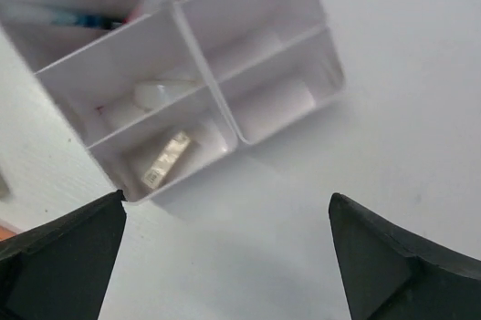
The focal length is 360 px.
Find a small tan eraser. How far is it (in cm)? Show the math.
Position in the image: (166, 160)
Opposite edges: (147, 185), (185, 134)
Span in the image = sqrt((185 - 147)^2 + (185 - 134)^2) = 64 px
Physical span ≈ 5.3 cm
Depth = focal length * physical span / span in the image = 360 * 5.3 / 64 = 29.8 cm
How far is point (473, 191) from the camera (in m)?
0.35
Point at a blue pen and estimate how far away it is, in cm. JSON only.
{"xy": [63, 15], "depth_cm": 23.8}
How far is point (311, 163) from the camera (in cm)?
33.9
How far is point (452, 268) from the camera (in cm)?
7.3
